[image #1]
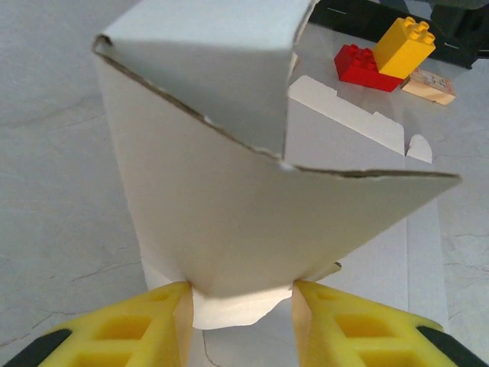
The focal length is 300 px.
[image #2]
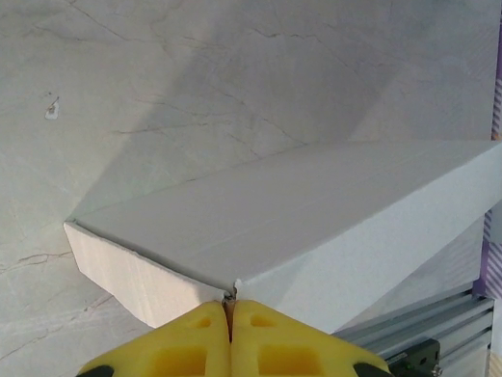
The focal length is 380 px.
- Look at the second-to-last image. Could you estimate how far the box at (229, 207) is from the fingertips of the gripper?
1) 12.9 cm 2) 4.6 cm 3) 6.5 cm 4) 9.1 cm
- 2
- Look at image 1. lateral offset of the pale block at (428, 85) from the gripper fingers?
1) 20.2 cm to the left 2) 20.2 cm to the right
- 2
